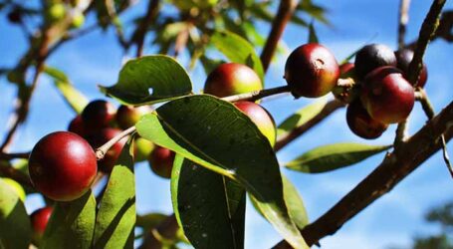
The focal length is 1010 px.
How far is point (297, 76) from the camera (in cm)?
38.0
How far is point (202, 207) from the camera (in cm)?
35.4
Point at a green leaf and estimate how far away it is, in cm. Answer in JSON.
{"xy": [334, 156], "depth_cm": 48.4}
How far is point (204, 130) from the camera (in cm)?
35.0
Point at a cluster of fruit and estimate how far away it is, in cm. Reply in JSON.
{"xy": [368, 86], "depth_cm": 38.4}
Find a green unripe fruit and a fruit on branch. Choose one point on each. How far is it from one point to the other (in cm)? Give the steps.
Green unripe fruit: at (232, 80), depth ≈ 40.7 cm
Fruit on branch: at (62, 165), depth ≈ 34.2 cm
Offset across the image ≈ 6.6 cm
Depth offset = 40.7 − 34.2 = 6.5 cm
Total distance = √(offset across the image² + depth offset²) = √(6.6² + 6.5²) = 9.3 cm
